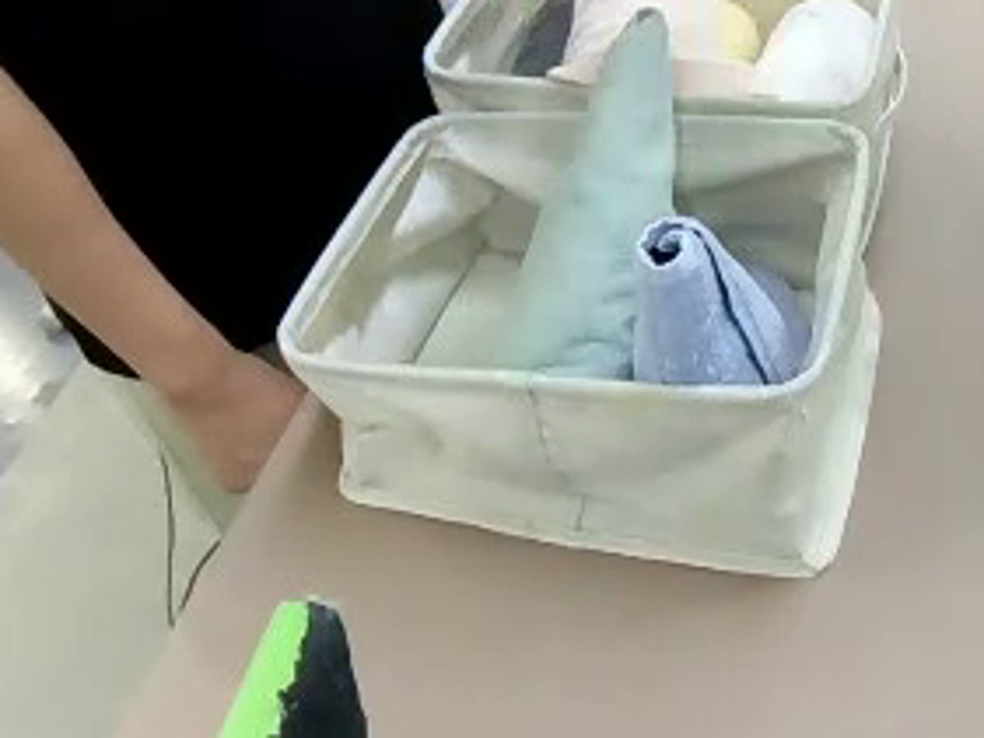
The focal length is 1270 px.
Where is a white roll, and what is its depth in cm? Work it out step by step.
Position in the image: (821, 50)
Opposite edges: (769, 41), (875, 62)
Size in pixels = √((875 - 769)² + (62 - 41)²) = 108 px
True size ≈ 7.3 cm
Distance = focal length · true size / size in pixels = 1270 · 7.3 / 108 = 85.8 cm
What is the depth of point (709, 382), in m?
0.57
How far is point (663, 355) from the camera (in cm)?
56.4
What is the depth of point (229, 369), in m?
0.84
